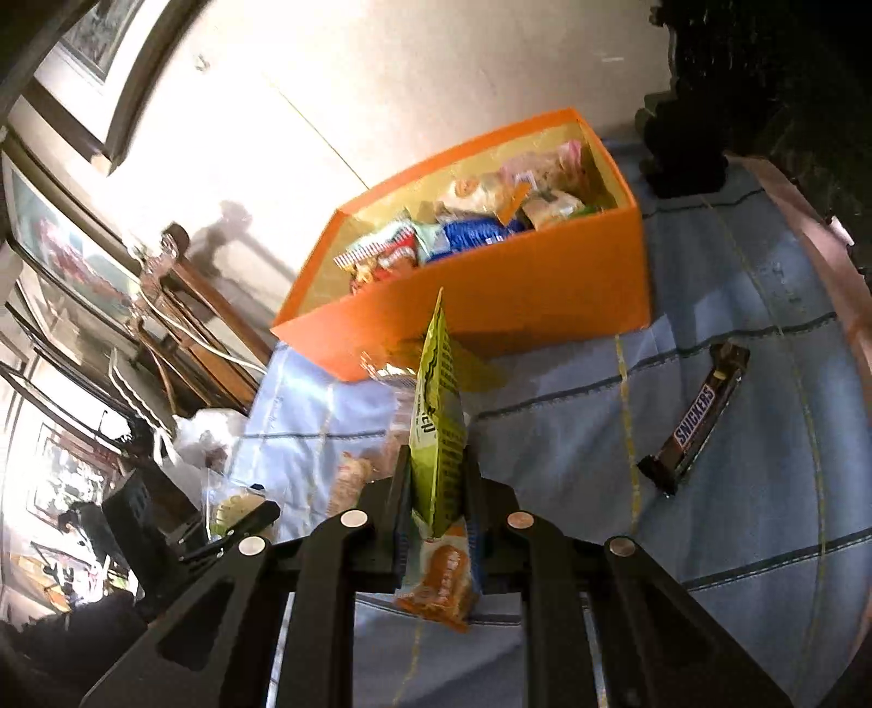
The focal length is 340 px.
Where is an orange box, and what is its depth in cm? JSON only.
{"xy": [567, 281], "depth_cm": 19.6}
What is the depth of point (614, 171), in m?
0.164
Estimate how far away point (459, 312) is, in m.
0.241
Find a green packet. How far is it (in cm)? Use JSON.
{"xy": [437, 438], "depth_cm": 10.0}
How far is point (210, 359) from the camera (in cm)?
71.0
